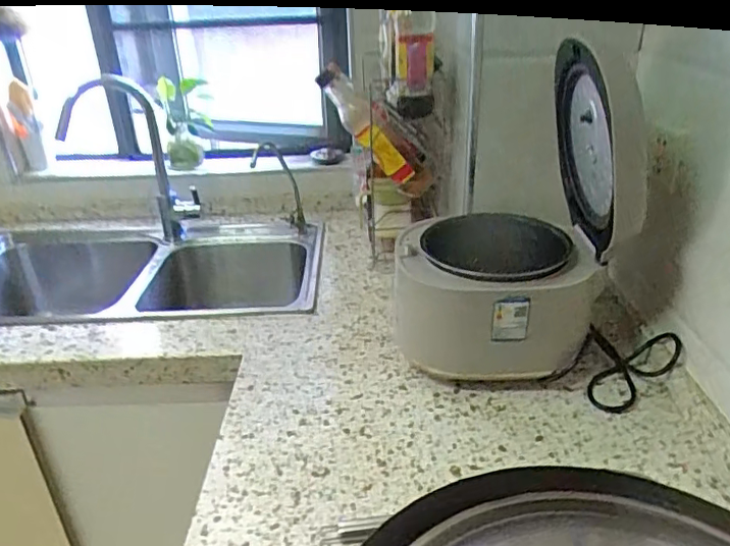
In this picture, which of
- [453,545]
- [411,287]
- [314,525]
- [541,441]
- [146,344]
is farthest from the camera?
[146,344]

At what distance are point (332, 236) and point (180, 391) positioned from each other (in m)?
0.484

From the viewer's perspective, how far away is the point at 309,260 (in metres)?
1.165

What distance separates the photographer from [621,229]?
0.737 metres

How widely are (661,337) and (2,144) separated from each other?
4.529 ft

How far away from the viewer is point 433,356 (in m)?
0.815

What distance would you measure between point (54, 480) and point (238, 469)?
496 millimetres

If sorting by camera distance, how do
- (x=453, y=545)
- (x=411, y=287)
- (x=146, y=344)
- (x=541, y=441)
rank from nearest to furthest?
(x=453, y=545), (x=541, y=441), (x=411, y=287), (x=146, y=344)

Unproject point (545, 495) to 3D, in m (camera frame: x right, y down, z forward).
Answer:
(0.136, 0.168, 0.437)

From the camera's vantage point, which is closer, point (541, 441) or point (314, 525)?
point (314, 525)

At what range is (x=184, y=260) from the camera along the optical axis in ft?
4.019

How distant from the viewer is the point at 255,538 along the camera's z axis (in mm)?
590

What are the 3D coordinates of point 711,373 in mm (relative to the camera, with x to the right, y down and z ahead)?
(414, 120, 694)

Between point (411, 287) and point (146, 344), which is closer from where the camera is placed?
point (411, 287)

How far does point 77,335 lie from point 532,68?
84.2 centimetres

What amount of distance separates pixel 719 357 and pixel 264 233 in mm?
883

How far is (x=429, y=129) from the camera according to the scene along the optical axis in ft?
3.526

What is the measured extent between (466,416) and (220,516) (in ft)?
1.047

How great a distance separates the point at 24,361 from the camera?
880 mm

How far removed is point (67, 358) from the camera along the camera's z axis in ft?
2.903

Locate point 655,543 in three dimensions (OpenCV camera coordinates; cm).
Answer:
(19.3, 18.0, 38.7)

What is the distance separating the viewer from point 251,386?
0.805 m

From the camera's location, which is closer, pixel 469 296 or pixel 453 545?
pixel 453 545
